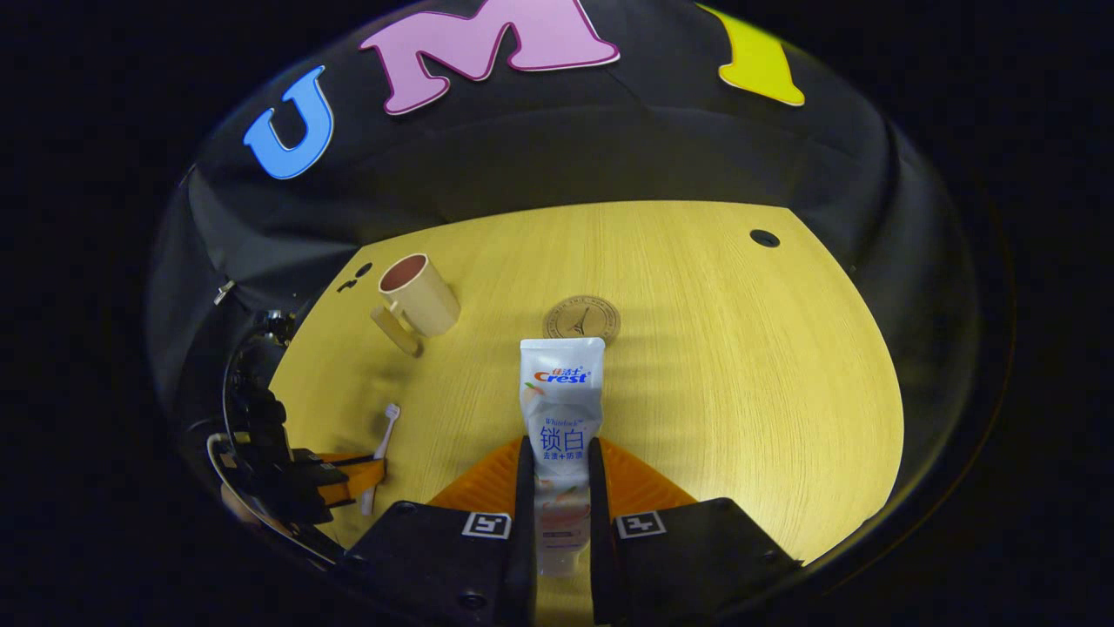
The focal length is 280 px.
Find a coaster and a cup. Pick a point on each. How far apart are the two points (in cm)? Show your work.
Coaster: pixel (581, 319), depth ≈ 35.5 cm
Cup: pixel (419, 295), depth ≈ 32.6 cm
Gap across the image ≈ 21.1 cm
Depth gap = 35.5 − 32.6 = 2.9 cm
Total distance = √(gap across the image² + depth gap²) = √(21.1² + 2.9²) = 21.3 cm
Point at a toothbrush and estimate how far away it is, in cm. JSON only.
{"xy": [392, 413], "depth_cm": 29.0}
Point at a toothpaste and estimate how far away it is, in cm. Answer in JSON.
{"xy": [562, 401], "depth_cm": 13.8}
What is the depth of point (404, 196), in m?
0.477
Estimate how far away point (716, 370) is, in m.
0.266
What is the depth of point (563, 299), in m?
0.388
